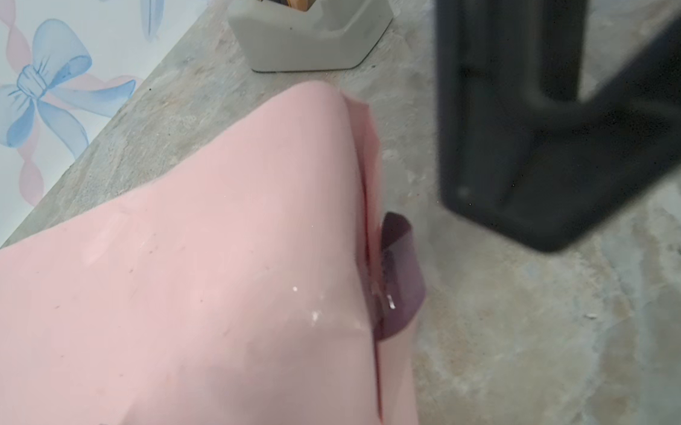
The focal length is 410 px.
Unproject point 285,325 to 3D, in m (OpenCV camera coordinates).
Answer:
(-0.012, 0.023, 0.085)

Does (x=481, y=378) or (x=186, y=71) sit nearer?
(x=481, y=378)

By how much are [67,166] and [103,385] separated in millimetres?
433

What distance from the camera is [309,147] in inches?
4.49

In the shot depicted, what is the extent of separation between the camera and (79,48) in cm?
42.3

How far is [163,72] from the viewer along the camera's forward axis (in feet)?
1.436

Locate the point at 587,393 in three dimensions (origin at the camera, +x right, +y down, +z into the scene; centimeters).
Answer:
(7.0, 5.0, 13.8)

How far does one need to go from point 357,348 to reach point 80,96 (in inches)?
19.40

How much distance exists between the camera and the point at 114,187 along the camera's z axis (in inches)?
13.09

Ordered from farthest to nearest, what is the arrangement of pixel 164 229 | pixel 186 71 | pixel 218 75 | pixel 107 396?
pixel 186 71 → pixel 218 75 → pixel 164 229 → pixel 107 396

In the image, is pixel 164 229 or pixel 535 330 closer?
pixel 164 229

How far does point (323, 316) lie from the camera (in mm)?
86

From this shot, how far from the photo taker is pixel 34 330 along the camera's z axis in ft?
0.434

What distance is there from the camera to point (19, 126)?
0.389 meters

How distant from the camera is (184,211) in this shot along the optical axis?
127 millimetres

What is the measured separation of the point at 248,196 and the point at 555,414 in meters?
0.110

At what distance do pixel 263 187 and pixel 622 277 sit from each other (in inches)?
4.74
